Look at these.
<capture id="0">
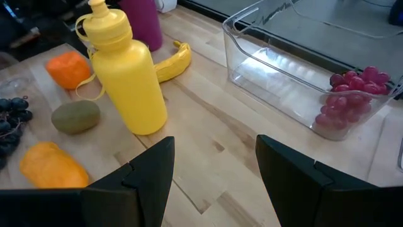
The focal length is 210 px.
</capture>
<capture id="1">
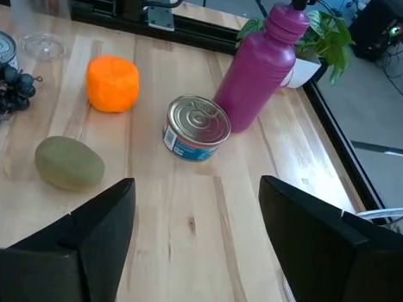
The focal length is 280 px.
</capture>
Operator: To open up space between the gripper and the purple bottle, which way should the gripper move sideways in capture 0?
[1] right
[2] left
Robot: [1] right
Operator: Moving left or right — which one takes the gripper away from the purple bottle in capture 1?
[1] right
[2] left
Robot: [2] left
